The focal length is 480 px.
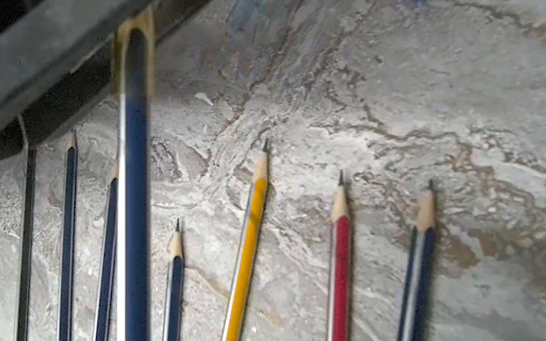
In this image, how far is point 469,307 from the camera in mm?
180

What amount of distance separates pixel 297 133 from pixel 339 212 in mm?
43

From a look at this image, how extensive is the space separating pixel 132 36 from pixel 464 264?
0.140 m

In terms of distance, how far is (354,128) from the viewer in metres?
0.216

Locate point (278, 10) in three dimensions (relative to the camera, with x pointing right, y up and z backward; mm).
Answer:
(0, 78, -253)

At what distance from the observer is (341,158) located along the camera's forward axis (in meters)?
0.214

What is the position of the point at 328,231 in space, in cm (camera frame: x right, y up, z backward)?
(1.9, -2.2, -20.7)

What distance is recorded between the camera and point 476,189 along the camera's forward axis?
0.189 metres

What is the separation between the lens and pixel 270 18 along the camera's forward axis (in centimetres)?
25.5

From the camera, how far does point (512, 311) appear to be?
17.5cm

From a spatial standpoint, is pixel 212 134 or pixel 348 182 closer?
pixel 348 182

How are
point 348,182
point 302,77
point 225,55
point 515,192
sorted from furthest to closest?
point 225,55
point 302,77
point 348,182
point 515,192

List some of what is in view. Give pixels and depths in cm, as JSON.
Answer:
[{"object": "dark blue pencil", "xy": [131, 208], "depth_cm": 8.9}]

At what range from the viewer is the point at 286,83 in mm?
238

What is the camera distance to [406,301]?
0.184 metres

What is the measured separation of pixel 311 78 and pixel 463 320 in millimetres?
109

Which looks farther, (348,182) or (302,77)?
(302,77)
